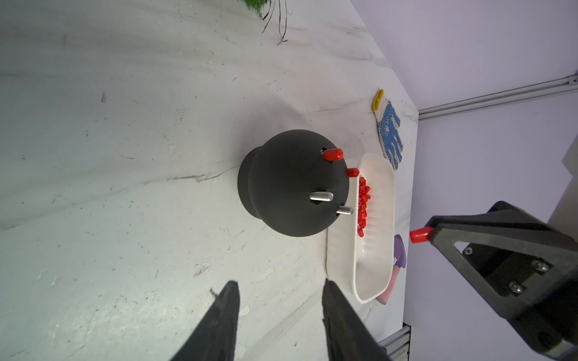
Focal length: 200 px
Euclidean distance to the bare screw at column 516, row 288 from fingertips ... 17.6 centimeters
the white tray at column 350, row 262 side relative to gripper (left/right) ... right
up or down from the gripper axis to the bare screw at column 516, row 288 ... down
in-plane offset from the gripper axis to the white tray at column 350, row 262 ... right 10.7 centimeters / down 17.5 centimeters
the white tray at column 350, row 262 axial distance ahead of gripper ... 17.3 centimeters
